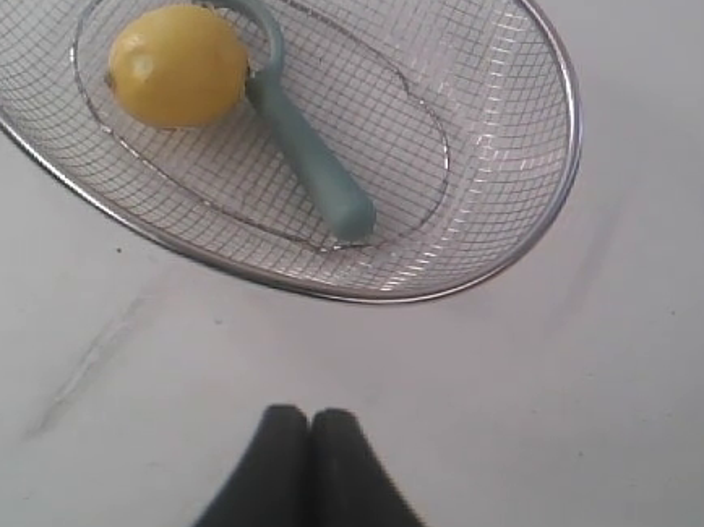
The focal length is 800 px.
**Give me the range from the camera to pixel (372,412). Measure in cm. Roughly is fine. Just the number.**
38

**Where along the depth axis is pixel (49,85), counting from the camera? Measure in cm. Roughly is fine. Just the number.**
39

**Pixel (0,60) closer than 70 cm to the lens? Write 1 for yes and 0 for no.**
1

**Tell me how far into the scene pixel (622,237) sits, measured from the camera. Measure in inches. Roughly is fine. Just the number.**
17

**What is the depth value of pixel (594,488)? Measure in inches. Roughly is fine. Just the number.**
15

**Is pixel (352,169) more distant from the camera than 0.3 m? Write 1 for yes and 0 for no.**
1

